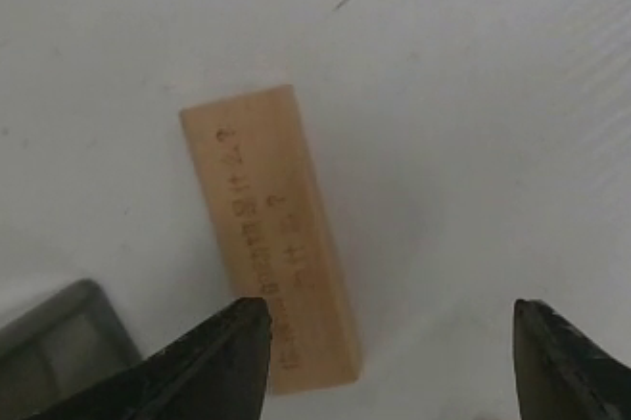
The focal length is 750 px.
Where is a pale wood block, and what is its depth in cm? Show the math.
Position in the image: (248, 137)
Edges: (235, 98), (312, 389)
Size in pixels = sqrt((312 - 235)^2 + (389 - 98)^2) = 301 px
Real size: about 7.4 cm
Depth = focal length * real size / size in pixels = 750 * 7.4 / 301 = 18.4 cm
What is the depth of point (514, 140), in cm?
18.2
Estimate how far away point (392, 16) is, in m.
0.18
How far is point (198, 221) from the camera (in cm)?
19.4
